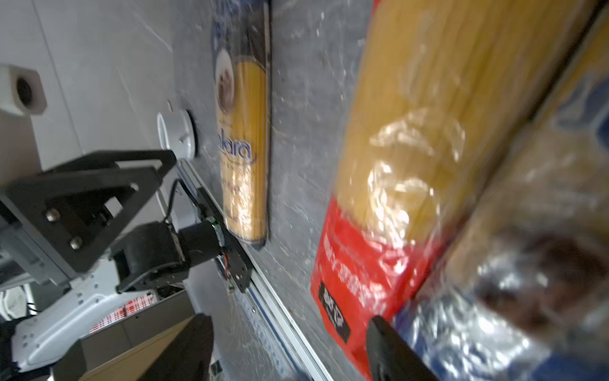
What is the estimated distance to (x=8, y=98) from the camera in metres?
0.149

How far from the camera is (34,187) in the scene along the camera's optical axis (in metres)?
0.133

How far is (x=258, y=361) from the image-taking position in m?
0.413

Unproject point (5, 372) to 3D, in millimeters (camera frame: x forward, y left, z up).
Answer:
(297, 405, -231)

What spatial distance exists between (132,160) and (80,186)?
0.092 metres

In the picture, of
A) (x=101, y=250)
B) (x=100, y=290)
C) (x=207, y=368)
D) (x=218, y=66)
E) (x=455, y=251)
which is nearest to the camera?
(x=207, y=368)

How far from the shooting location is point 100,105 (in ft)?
1.505

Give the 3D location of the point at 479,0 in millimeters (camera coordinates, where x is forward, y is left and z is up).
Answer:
(79, -55, 56)

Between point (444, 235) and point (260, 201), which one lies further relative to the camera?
point (260, 201)

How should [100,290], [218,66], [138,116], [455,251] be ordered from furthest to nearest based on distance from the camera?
[138,116] → [100,290] → [218,66] → [455,251]

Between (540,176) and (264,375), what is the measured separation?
45.8cm

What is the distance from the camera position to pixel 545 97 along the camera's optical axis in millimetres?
83

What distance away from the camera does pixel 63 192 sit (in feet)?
0.464

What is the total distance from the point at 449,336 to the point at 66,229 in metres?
0.226

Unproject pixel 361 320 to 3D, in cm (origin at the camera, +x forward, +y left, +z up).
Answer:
(15.3, -3.5, -7.6)

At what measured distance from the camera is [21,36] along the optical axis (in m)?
0.347

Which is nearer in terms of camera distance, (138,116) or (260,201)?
(260,201)

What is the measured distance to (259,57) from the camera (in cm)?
20.5

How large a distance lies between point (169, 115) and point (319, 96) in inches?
12.93

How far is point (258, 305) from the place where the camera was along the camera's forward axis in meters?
0.355

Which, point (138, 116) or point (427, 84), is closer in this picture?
point (427, 84)

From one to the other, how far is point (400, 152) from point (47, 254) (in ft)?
0.705

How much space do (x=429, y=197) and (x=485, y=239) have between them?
2.4 cm
